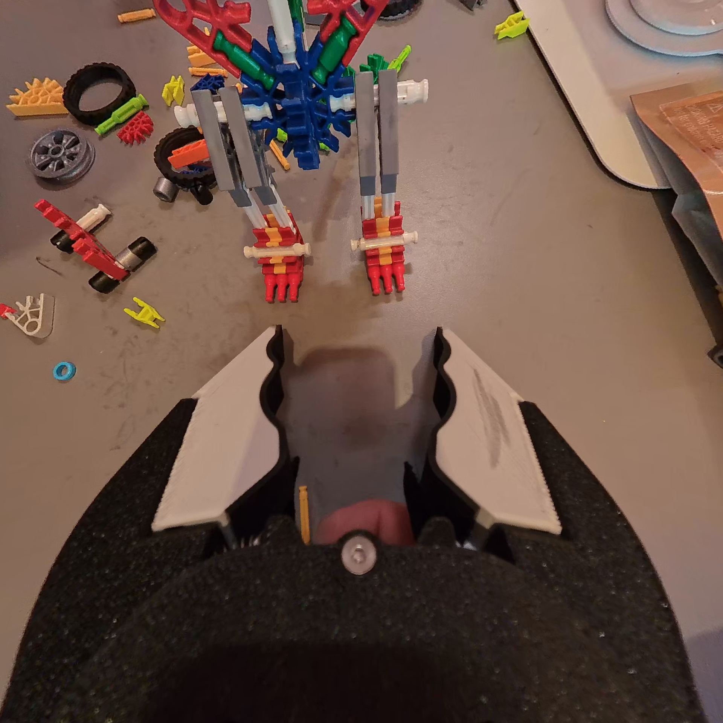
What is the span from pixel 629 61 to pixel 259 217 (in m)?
0.23

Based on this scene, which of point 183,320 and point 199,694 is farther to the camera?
point 183,320

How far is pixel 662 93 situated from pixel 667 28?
47mm

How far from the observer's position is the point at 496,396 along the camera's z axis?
0.305ft

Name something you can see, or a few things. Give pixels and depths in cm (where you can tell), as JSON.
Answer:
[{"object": "brown bag", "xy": [684, 156], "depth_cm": 14.6}, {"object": "grey wheel hub", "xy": [62, 154], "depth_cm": 18.7}, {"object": "red assembly", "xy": [92, 246], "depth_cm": 15.5}, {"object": "blue ring", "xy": [64, 371]}, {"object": "grey table", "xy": [508, 313], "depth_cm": 15.3}, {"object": "light tray", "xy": [586, 98], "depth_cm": 17.4}]

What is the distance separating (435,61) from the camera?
192 mm

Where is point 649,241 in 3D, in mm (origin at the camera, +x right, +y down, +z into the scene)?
(148, -62, 156)

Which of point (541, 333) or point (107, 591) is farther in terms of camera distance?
point (541, 333)

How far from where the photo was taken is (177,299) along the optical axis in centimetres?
16.7

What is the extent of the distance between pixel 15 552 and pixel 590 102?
1.240 feet

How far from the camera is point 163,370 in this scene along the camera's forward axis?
0.16 metres

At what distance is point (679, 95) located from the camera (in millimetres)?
162

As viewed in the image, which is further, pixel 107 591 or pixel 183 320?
pixel 183 320

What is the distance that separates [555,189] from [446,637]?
0.20 meters

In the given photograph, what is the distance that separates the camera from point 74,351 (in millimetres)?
164

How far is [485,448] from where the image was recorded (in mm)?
76

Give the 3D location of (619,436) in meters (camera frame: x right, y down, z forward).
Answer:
(0.117, 0.034, 0.137)

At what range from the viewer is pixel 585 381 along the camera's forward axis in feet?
0.47
